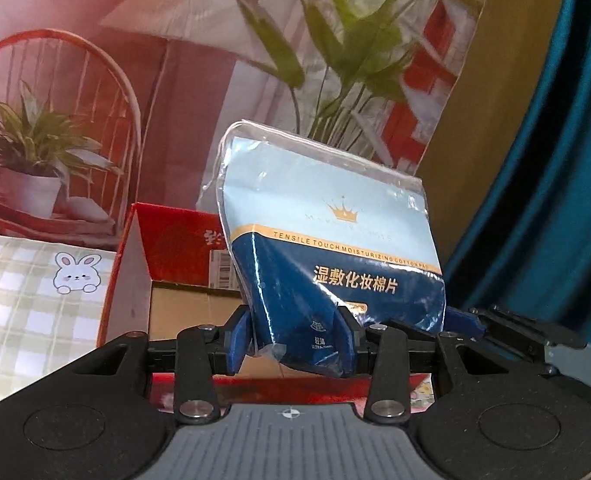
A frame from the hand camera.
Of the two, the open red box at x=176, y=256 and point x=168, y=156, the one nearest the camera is the open red box at x=176, y=256.
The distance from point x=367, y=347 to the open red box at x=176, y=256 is 13.4 inches.
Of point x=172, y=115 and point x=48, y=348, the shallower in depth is point x=48, y=348.
